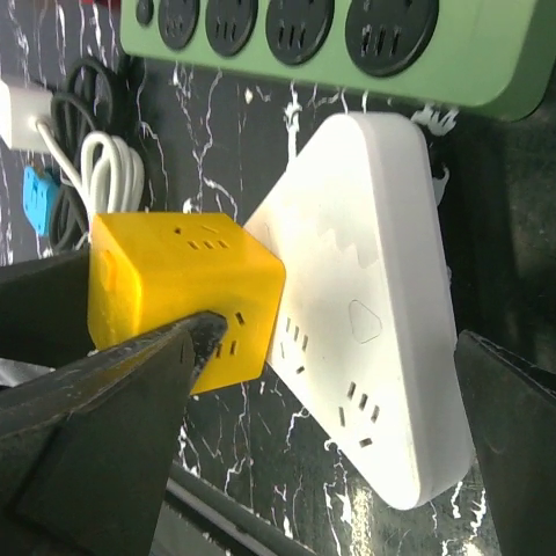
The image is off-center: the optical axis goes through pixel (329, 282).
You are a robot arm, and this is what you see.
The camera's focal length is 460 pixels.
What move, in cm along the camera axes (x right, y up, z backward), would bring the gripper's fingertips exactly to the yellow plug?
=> -5.5, 2.5, -0.7
